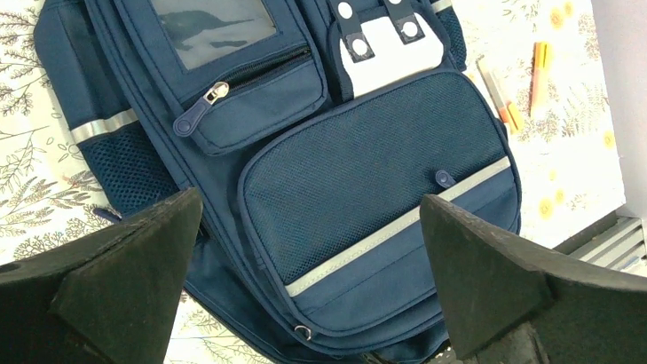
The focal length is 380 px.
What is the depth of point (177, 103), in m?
0.251
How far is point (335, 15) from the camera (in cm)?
31.4
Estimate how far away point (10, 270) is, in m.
0.073
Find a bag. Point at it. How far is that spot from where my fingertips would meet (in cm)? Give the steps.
Where the fingertips would meet: at (307, 203), depth ≈ 14.9 cm
Bag: at (254, 58), depth ≈ 27.9 cm
Ahead = object depth - fingertip depth = 27.9 - 14.9 = 13.0 cm
Right of the fingertips ≈ -4.1 cm
Down from the fingertips ≈ -9.0 cm
Distance = sqrt(ahead^2 + right^2 + down^2) = sqrt(13.0^2 + (-4.1)^2 + (-9.0)^2) = 16.3 cm
